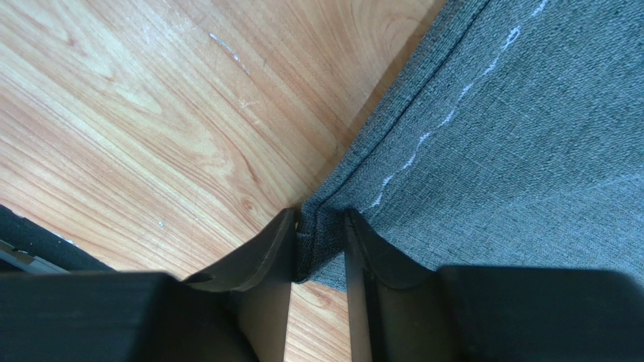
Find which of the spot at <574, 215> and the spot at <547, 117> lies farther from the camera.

spot at <574, 215>

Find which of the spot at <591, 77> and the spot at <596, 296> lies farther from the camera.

spot at <591, 77>

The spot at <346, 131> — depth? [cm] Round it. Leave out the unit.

14

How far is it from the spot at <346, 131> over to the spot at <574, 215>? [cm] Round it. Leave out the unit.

12

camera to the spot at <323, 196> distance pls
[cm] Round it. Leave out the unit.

14

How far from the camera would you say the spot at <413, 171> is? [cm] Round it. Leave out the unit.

14

